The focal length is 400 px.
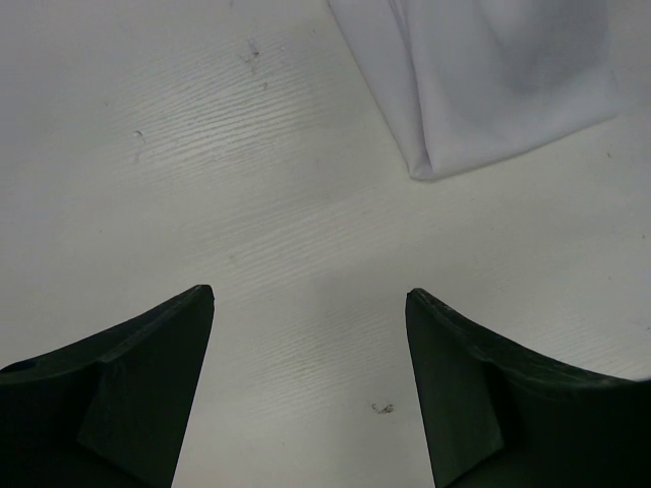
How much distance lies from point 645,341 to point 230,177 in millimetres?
340

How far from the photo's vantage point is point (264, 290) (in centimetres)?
28.9

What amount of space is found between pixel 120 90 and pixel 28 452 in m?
0.263

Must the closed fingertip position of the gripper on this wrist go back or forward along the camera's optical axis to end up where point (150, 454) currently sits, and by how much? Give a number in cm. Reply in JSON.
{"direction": "back", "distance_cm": 5.2}

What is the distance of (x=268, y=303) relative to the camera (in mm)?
290

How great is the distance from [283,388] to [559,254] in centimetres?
23.0

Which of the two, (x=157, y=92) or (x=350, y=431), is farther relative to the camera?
(x=350, y=431)

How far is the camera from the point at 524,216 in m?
0.289

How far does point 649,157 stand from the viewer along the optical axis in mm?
286

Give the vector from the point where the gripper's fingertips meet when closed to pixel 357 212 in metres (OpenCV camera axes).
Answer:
(0.031, -0.043, 0.134)

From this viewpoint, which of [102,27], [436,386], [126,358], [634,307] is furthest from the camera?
[634,307]

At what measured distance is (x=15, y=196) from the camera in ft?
0.893

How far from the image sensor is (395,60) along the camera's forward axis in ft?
0.884

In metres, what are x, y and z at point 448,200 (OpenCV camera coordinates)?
(0.091, -0.036, 0.285)

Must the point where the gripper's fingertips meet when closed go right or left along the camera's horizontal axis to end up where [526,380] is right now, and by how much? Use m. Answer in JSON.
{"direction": "right", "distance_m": 0.039}

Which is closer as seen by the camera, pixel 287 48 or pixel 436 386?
pixel 436 386

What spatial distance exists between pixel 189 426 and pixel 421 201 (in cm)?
24.2

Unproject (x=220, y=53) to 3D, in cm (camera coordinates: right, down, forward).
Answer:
(-6.8, -13.2, 26.5)

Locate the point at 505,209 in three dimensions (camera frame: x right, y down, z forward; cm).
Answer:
(13.3, -2.9, 28.7)

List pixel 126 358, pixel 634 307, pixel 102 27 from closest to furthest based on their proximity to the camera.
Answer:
pixel 126 358
pixel 102 27
pixel 634 307

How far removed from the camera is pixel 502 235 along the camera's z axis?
29.0 cm

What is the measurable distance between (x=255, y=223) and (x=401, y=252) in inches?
4.19

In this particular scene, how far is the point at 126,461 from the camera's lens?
0.086 m

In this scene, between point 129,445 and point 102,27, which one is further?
point 102,27

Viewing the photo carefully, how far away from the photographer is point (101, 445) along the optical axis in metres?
0.076

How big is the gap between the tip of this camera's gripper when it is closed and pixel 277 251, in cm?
13.9

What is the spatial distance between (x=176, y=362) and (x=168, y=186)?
0.625 feet
